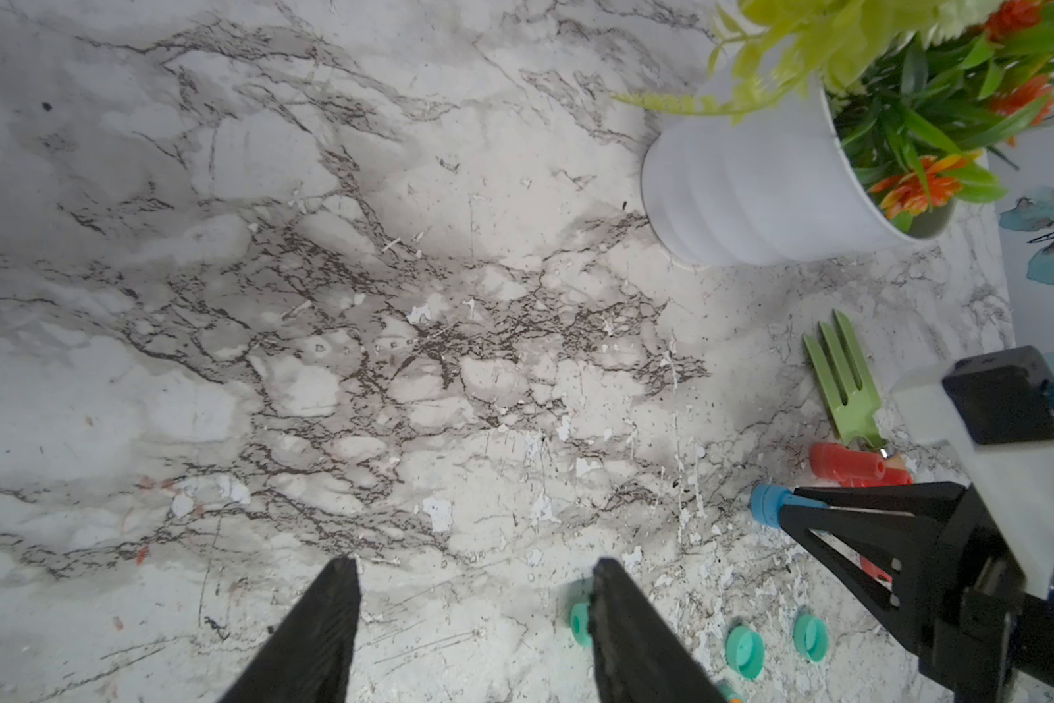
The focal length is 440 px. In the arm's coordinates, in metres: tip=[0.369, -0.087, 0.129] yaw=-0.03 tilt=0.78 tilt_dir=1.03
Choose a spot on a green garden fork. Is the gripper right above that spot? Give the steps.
Green garden fork: pixel (846, 384)
Going straight down, the gripper lands at: (356, 492)
Error right in the picture ≈ 0.392 m
Error up in the picture ≈ 0.055 m
Picture right, in the arm's axes = (cos(yaw), sin(yaw)) = (cos(-0.03), sin(-0.03)) = (1.000, -0.030)
Picture up, in the arm's axes = (-sin(yaw), cos(yaw)) = (0.030, 1.000)
Move = error right × picture right + error up × picture up = 0.392 × (1.000, -0.030) + 0.055 × (0.030, 1.000) = (0.394, 0.043) m
Goal = tip + move = (0.369, -0.087) + (0.394, 0.043) = (0.763, -0.044) m
Distance to move = √(0.394² + 0.043²) = 0.396 m
Lined up (within 0.02 m)? 0.396 ≥ 0.02, so no
